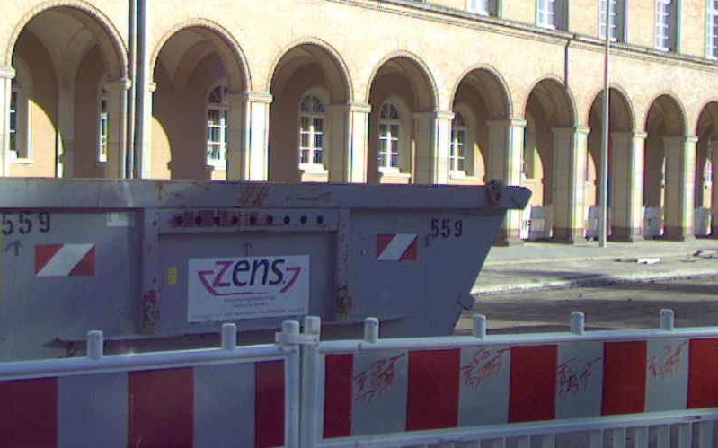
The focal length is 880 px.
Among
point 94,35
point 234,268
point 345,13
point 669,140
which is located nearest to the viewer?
point 234,268

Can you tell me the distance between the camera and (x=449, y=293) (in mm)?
5263

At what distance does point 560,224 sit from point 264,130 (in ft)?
32.1

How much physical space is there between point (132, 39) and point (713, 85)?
23.5 meters

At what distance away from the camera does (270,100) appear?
23.5 meters

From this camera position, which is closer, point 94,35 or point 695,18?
point 94,35

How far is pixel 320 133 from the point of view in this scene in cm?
2513

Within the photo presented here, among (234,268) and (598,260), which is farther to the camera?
(598,260)

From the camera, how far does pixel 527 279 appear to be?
18583mm

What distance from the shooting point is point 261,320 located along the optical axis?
447 cm

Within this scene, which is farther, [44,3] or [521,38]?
[521,38]

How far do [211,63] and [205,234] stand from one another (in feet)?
60.4

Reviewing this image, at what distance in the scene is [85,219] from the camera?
388 centimetres

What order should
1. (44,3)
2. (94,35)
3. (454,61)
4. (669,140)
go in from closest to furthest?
(44,3), (94,35), (454,61), (669,140)

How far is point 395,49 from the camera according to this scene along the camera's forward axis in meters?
22.3

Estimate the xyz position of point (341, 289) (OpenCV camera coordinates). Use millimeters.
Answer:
(-106, 333, 4773)

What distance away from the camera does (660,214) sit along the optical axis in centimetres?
3243

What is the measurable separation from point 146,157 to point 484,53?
9.72 meters

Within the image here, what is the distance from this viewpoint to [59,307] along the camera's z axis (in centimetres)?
385

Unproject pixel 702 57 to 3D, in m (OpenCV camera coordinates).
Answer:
(11.40, -5.50, 32.54)

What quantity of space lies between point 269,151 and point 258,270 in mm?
19298

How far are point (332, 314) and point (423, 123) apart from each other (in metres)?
19.1

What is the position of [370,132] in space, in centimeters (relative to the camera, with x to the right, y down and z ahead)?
(27, -259, 2628)
